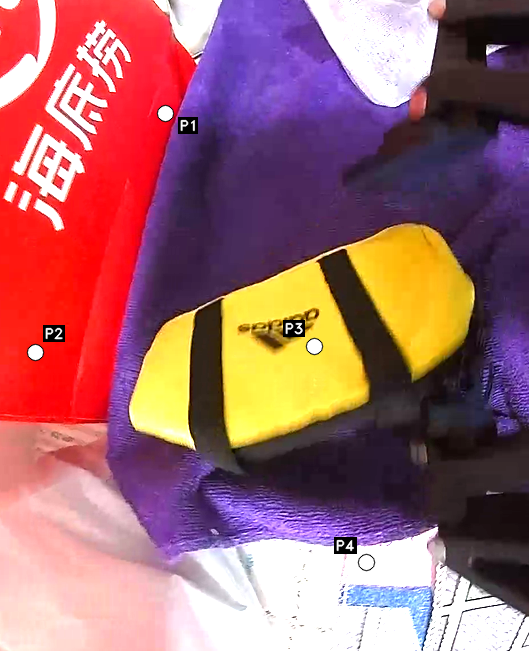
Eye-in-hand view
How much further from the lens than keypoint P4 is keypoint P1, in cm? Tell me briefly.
Keypoint P1 is farther by 3.5 cm.
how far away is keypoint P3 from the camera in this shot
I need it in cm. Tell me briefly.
That's 9.9 cm.
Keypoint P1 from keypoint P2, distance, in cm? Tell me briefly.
13.0 cm or so.
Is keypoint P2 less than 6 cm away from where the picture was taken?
nope
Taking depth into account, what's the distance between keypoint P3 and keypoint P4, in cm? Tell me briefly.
Straight line: 9.7 cm.
